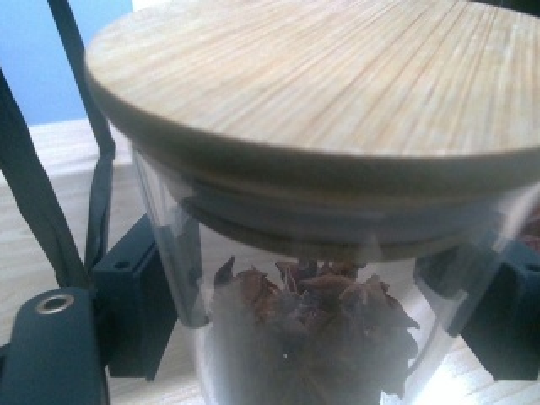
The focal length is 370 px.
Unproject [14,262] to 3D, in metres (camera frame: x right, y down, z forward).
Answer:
(-0.163, 0.038, 0.235)

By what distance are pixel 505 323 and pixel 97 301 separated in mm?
78

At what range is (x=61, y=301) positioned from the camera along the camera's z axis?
0.219 ft

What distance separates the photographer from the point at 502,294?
70 mm

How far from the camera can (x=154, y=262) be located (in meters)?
0.075

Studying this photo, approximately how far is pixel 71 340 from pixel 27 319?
11 mm

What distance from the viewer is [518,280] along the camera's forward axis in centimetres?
6.6

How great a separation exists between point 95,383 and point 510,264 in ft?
0.240

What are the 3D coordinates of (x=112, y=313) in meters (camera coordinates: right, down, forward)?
(-0.030, 0.021, 0.071)

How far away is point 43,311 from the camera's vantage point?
63 millimetres

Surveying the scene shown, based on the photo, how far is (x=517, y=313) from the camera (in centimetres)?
6.7

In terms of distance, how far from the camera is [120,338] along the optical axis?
73 mm

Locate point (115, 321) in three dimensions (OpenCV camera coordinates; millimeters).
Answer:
(-30, 23, 72)

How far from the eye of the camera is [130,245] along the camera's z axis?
3.03 inches

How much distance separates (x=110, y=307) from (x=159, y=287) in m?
0.011

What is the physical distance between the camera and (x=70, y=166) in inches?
13.42
